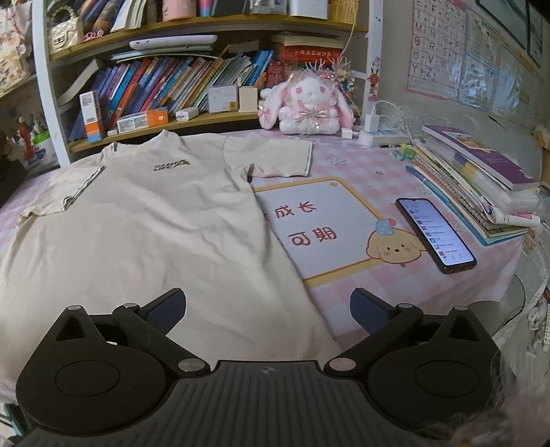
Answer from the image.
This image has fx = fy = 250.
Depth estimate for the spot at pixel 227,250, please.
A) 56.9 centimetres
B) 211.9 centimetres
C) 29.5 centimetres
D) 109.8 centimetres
C
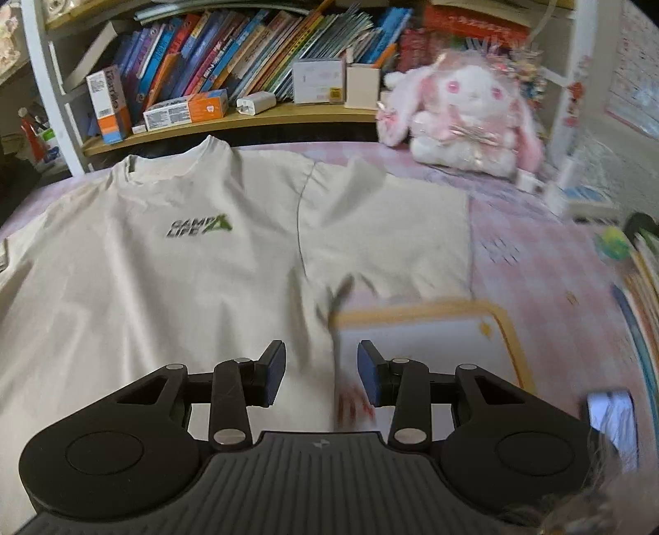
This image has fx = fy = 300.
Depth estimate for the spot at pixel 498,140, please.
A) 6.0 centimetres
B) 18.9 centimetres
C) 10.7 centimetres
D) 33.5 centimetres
D
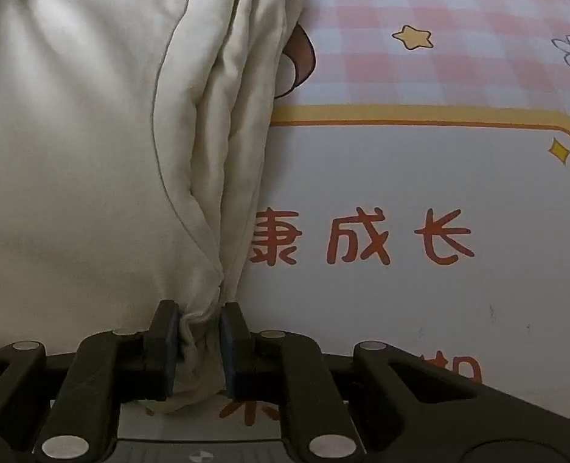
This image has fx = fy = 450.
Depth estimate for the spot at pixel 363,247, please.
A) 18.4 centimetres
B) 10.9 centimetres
A
